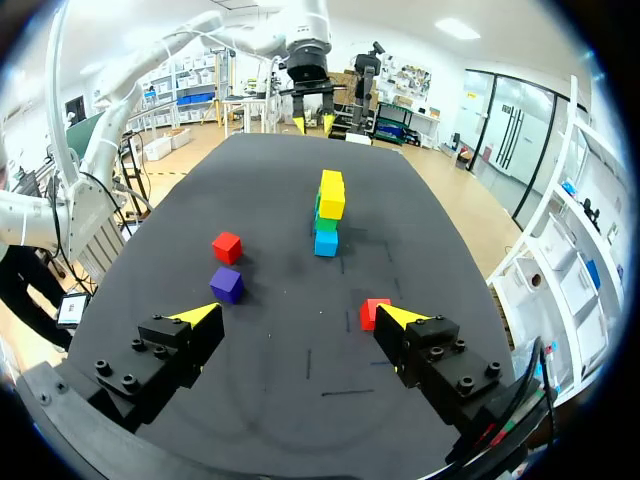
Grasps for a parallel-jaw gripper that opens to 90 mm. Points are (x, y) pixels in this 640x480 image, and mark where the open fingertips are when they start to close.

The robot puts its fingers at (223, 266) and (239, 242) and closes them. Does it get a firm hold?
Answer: Yes

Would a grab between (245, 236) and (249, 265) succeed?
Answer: No

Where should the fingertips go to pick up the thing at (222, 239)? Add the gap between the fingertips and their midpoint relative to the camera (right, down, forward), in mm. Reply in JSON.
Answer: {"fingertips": [[208, 268], [242, 235]], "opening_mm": 78, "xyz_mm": [-118, 27, 295]}

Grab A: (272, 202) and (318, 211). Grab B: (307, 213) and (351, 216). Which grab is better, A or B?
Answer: B

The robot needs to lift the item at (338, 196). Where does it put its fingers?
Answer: [[312, 202], [347, 206]]

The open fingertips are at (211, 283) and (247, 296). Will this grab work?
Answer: Yes

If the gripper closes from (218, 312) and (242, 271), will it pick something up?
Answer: Yes

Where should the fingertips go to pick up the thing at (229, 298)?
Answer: [[216, 312], [235, 268]]

